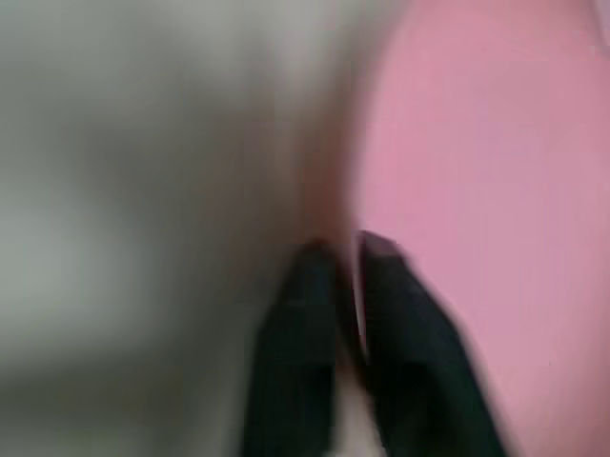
pixel x=429, y=317 z distance from camera (cm):
6.6
pixel x=437, y=310 distance from viewpoint (cm):
6.8
sensor-to-pixel x=366, y=362 distance (cm):
7.2
distance camera to pixel x=48, y=289 (cm):
7.0
Euclidean distance pixel x=48, y=289 to pixel x=366, y=362 (cm):
6.2
